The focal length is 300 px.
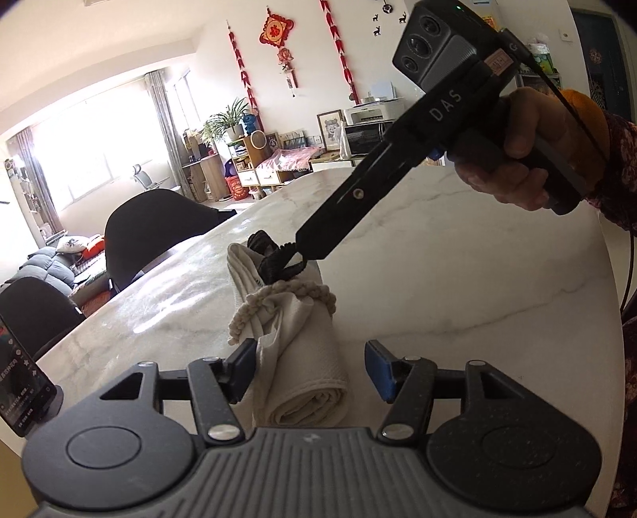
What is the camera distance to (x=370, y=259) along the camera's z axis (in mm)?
277

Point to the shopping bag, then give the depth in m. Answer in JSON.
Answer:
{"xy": [307, 359], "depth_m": 0.128}

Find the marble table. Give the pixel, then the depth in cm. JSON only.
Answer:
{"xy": [438, 279], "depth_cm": 22.3}

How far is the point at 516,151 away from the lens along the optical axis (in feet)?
0.432

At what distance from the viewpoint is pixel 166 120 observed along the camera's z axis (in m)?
4.113

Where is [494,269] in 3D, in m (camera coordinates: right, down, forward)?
(0.149, -0.004, 0.209)

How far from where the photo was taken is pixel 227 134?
3.318 metres

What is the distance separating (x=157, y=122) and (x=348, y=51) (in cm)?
367.2

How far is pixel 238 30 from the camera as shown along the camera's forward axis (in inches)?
97.09

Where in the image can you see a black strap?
(271, 255)

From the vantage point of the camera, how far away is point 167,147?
429.2 centimetres

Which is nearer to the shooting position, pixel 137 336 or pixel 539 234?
pixel 539 234

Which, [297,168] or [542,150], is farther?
[297,168]

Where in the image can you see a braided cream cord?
[303, 289]

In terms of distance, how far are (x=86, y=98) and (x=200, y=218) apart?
442.6 cm

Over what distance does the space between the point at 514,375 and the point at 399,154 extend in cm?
13.3

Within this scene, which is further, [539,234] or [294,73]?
[294,73]

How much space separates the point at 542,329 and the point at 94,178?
5.293 metres

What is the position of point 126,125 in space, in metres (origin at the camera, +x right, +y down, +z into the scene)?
(-3.068, -2.478, 3.746)

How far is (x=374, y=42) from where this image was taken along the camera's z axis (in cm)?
182.1

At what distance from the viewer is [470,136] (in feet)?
0.451
